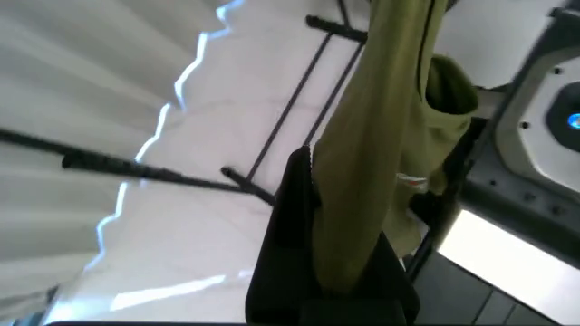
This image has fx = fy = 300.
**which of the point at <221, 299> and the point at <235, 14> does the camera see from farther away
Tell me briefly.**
The farther one is the point at <235, 14>.

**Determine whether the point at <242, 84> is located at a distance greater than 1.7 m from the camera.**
nope

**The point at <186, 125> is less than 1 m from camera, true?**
nope

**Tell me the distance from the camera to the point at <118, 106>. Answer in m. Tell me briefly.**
1.2 m, roughly.

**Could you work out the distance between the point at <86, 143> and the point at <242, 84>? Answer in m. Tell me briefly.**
0.7 m or so.

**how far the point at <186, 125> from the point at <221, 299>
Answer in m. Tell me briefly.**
I'd say 0.8 m.

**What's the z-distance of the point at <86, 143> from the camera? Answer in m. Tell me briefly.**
Maybe 1.2 m.

